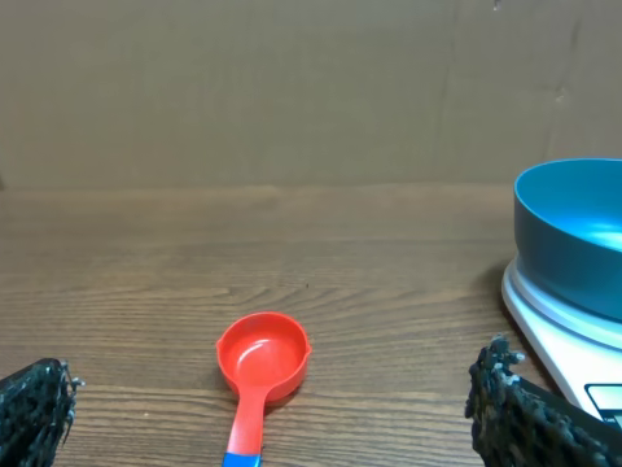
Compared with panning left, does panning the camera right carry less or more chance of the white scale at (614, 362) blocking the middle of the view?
More.
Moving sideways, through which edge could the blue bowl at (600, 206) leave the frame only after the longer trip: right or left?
Left.
